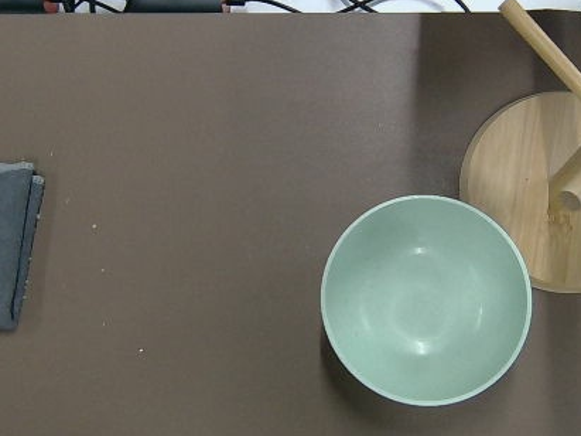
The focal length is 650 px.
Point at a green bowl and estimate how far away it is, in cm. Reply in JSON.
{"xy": [427, 297], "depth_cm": 46.5}
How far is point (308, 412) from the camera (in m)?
0.46
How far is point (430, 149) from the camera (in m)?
0.50
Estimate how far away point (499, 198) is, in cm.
48.1
